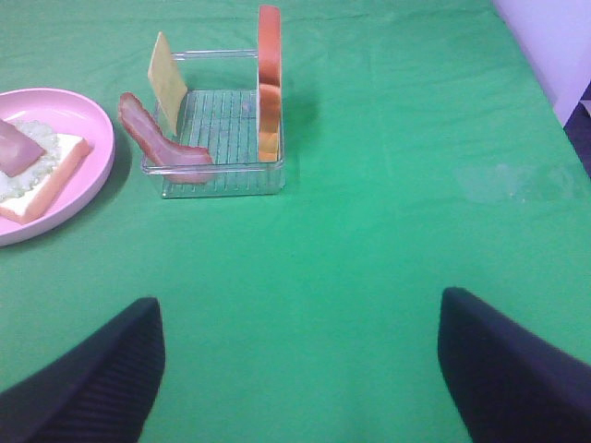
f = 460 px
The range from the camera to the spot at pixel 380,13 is 67.6 cm.
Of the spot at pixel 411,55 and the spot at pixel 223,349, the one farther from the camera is the spot at pixel 411,55.
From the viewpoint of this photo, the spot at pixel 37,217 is 43.5 cm away.
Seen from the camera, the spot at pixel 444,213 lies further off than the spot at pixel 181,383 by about 9.8 cm.
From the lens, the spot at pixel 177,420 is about 32.7 cm away.
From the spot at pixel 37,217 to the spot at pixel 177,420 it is 23.7 cm.
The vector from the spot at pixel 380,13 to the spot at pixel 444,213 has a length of 37.1 cm.
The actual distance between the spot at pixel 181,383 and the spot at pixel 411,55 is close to 48.4 cm.
